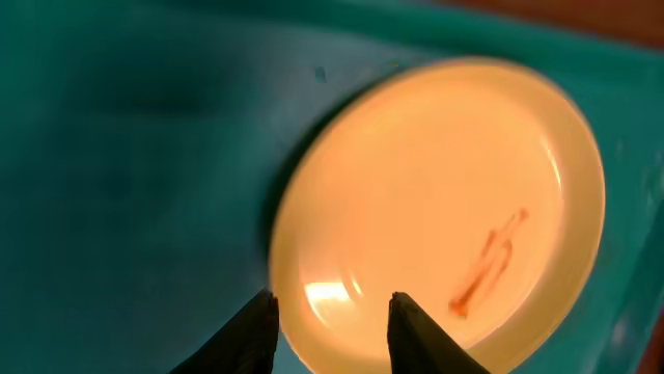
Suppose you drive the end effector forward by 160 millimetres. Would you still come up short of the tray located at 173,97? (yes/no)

no

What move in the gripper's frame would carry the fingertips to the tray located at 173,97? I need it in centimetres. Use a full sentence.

The fingertips will meet the tray located at 173,97 after a gripper-frame move of 6.6 centimetres left, 4.4 centimetres up and 7.2 centimetres forward.

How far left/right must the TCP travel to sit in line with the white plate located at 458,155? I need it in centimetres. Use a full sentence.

The sideways correction needed to align the end effector with the white plate located at 458,155 is 6.6 centimetres right.

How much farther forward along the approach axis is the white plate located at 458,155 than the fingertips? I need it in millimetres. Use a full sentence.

Only counting the approach direction, the white plate located at 458,155 is forward of the fingertip plane by 95 millimetres.

